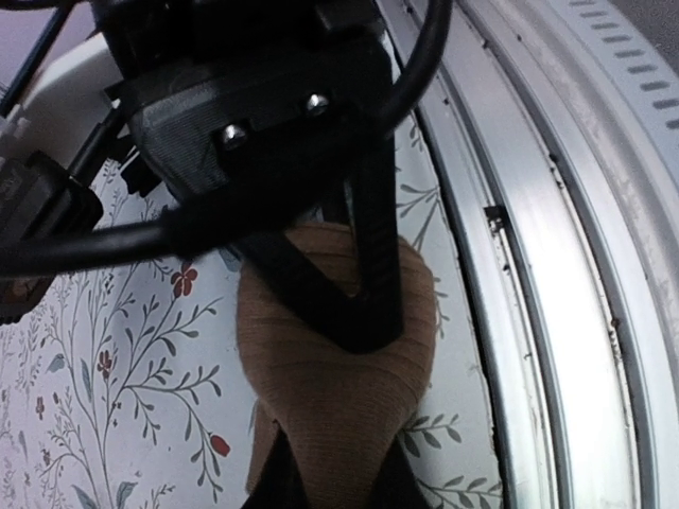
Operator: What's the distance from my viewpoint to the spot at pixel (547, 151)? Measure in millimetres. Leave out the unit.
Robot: 118
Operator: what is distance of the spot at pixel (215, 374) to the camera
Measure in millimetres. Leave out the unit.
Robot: 136
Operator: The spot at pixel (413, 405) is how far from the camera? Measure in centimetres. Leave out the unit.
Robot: 8.4
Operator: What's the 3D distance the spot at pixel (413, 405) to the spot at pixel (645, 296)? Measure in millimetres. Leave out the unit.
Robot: 84
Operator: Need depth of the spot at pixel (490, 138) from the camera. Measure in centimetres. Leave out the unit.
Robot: 12.8
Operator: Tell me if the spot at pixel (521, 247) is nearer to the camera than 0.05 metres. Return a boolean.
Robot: false
